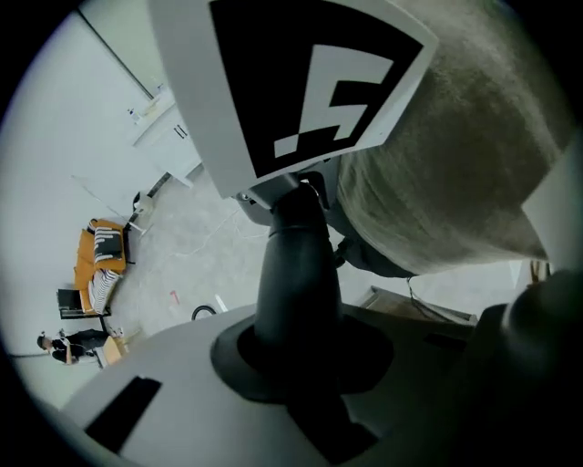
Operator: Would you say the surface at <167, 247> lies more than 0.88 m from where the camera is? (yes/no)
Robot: Yes
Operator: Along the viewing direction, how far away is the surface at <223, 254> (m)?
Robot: 1.06 m
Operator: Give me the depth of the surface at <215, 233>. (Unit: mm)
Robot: 1111 mm
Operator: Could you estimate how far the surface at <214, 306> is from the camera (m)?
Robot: 0.98 m
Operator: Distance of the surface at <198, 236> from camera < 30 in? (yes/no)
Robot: No
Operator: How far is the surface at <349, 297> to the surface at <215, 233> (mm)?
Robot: 1200 mm
